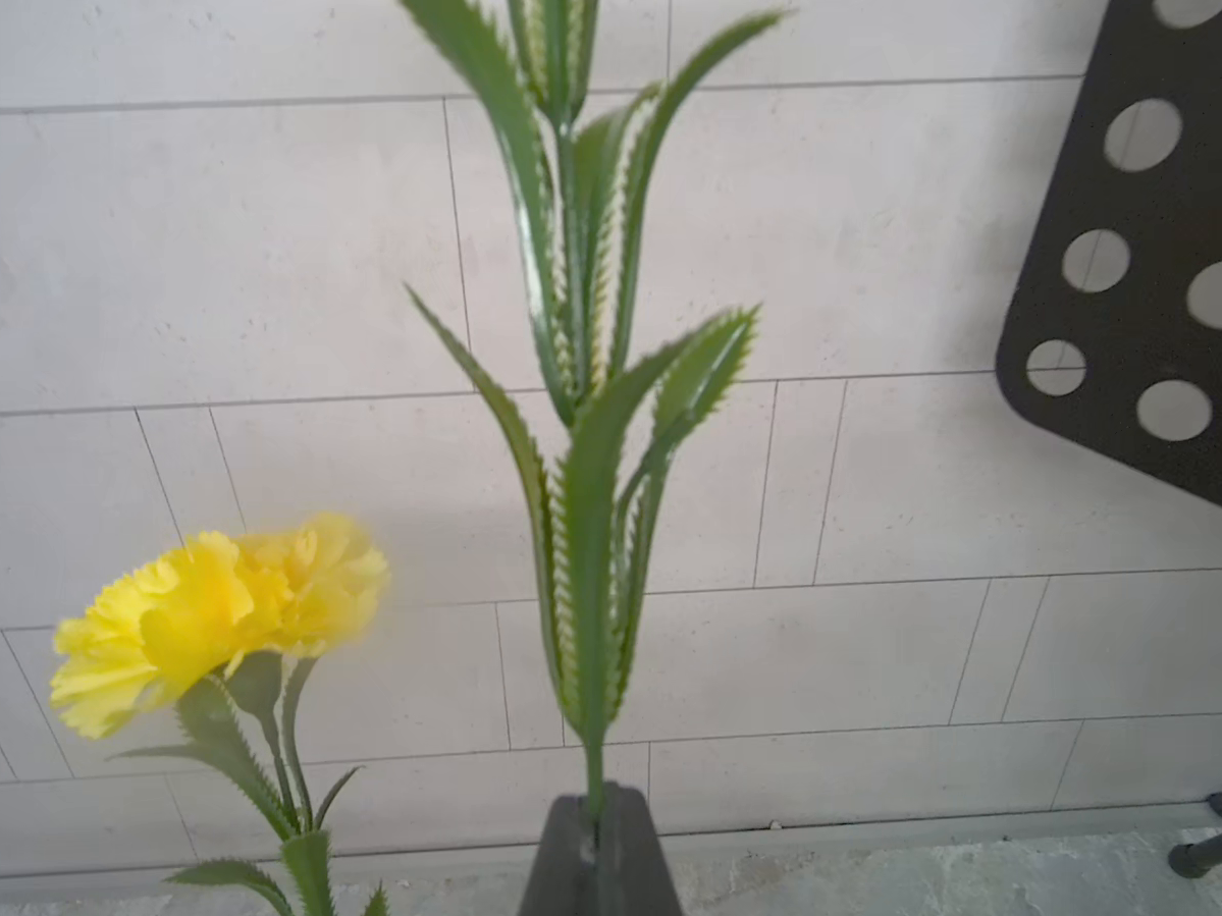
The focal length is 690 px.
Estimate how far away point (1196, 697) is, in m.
0.467
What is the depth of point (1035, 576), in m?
0.415
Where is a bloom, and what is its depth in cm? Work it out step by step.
Pixel: (284, 592)
Opposite edges: (186, 545), (233, 669)
Apparent span = √((233 − 186)² + (669 − 545)²) = 133 px
True span ≈ 2.7 cm
Distance from the camera = focal length × true span ÷ apparent span = 690 × 2.7 ÷ 133 = 14.0 cm
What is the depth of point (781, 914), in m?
0.448
